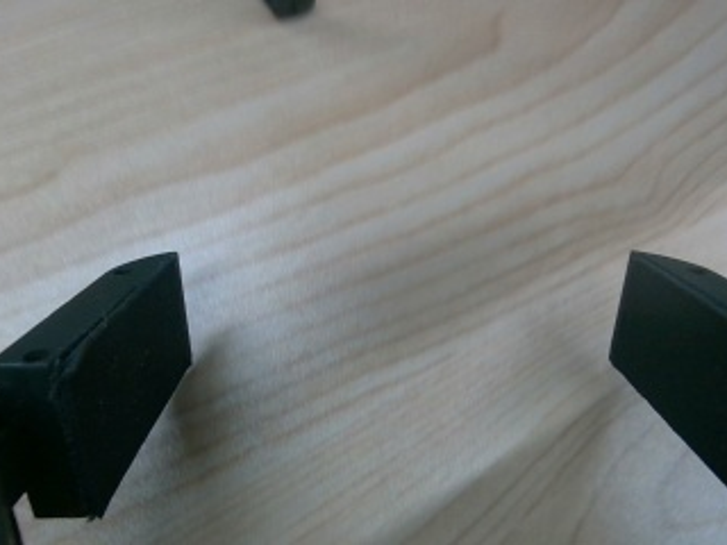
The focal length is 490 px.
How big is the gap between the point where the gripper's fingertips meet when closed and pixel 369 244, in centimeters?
2.2

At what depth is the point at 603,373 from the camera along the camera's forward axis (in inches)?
4.55

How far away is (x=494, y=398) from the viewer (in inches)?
4.42

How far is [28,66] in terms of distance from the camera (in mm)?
157

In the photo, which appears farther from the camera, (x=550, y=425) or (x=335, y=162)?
(x=335, y=162)

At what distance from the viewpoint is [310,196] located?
13.6cm

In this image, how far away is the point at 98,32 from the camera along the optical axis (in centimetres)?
16.6

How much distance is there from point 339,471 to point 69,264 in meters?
0.09

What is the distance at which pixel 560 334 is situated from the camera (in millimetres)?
120

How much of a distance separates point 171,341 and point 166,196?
59 mm

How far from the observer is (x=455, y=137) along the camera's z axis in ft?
0.49

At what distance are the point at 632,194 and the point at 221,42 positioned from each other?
138 millimetres

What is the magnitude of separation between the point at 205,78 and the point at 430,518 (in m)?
0.14

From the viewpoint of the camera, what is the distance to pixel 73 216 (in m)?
0.13

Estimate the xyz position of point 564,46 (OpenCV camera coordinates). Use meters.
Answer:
(0.069, -0.078, 0.169)

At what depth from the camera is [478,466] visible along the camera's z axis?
0.10 metres

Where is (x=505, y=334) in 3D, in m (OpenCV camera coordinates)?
(0.034, 0.015, 0.119)

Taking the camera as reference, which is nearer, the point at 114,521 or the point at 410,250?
the point at 114,521

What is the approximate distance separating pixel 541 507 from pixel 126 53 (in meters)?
0.18

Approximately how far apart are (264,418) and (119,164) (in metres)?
0.09

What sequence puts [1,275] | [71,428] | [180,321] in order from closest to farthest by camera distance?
1. [71,428]
2. [180,321]
3. [1,275]

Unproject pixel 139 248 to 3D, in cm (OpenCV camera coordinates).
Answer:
(-5.8, -0.6, 12.7)

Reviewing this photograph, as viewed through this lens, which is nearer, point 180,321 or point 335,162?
point 180,321

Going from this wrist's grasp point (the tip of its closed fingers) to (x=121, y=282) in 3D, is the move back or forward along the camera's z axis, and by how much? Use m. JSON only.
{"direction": "back", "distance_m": 0.030}

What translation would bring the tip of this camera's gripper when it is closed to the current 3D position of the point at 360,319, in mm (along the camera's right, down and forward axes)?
(-10, 9, 9)

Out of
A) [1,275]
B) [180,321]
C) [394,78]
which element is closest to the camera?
[180,321]

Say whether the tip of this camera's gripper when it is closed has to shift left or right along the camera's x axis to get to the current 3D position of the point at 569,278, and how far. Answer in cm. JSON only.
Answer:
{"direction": "right", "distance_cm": 4.4}
